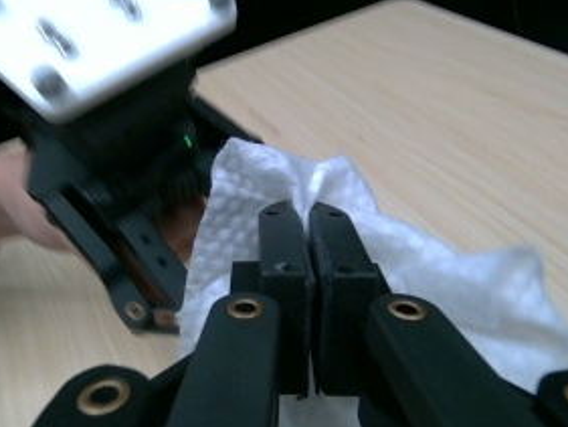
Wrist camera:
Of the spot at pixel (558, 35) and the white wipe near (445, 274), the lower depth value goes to the white wipe near (445, 274).
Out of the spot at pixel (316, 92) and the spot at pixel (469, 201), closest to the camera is the spot at pixel (469, 201).
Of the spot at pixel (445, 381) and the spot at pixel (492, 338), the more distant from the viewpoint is the spot at pixel (492, 338).
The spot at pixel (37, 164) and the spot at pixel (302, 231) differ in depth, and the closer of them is the spot at pixel (302, 231).
